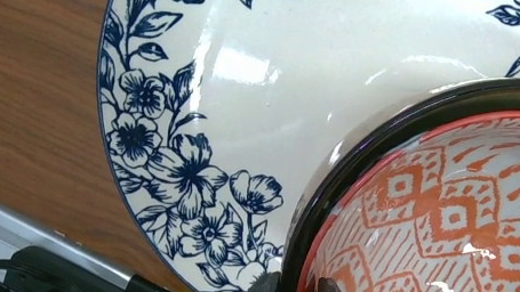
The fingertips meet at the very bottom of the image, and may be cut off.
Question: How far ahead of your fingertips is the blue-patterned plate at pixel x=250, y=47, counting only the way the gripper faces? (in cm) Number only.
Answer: 9.3

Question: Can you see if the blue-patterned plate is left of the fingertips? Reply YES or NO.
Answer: YES

